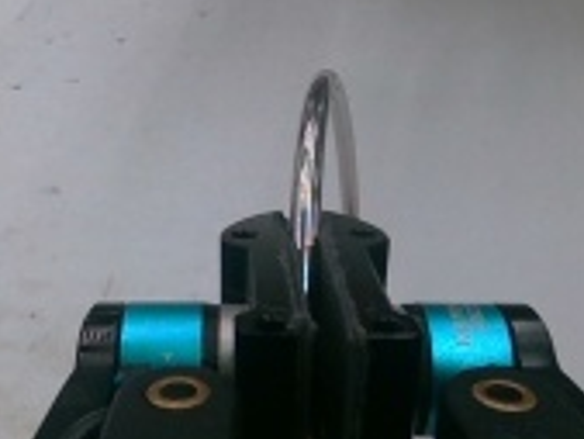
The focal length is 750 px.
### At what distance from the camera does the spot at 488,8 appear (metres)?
~0.289 metres

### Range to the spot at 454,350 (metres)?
~0.080 metres

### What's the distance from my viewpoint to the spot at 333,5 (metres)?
~0.290 metres

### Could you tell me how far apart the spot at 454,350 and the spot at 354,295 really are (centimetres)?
~1.3 centimetres

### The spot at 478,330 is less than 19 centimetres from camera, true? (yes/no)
yes

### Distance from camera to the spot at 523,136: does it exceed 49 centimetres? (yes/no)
no

